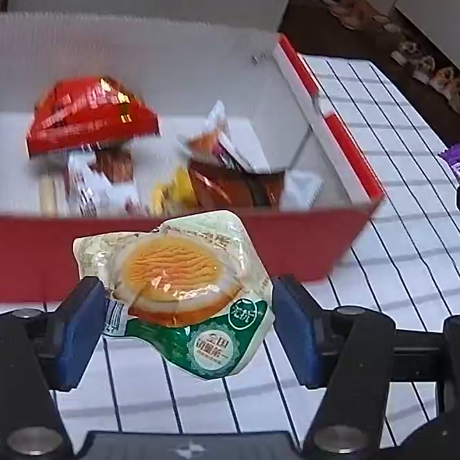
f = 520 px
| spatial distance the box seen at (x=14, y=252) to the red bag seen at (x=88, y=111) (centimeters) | 14.8 |
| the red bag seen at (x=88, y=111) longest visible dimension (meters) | 0.086 |
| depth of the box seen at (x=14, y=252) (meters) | 0.281 |
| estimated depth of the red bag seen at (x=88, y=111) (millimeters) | 396 |
